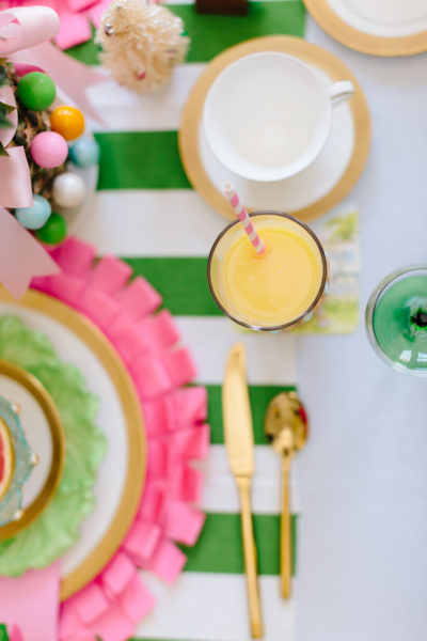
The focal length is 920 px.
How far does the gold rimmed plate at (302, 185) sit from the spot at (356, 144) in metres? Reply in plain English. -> The distance of the spot at (356, 144) from the gold rimmed plate at (302, 185) is about 0.055 m.
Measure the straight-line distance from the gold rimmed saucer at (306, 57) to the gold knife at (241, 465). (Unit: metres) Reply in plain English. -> The actual distance between the gold rimmed saucer at (306, 57) and the gold knife at (241, 465) is close to 0.328 m.
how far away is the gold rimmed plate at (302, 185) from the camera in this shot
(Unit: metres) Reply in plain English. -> From the lens, the gold rimmed plate at (302, 185) is about 0.709 m away.
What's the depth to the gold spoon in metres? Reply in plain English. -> The gold spoon lies at roughly 0.731 m from the camera.
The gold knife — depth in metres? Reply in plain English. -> The gold knife sits 0.739 m from the camera.
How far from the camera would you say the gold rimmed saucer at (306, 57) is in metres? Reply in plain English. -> The depth of the gold rimmed saucer at (306, 57) is 0.718 m.
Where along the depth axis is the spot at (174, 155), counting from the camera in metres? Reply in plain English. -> Seen from the camera, the spot at (174, 155) lies at a depth of 0.753 m.
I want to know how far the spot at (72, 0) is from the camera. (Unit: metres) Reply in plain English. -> From where the picture was taken, the spot at (72, 0) is about 0.752 m away.
